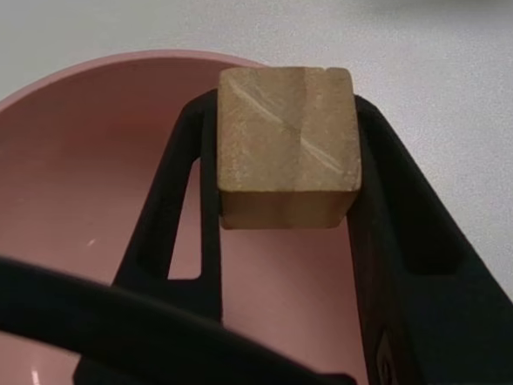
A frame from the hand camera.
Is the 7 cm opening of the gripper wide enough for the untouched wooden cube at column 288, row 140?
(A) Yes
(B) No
A
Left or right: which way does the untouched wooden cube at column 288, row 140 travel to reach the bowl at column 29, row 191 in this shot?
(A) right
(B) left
B
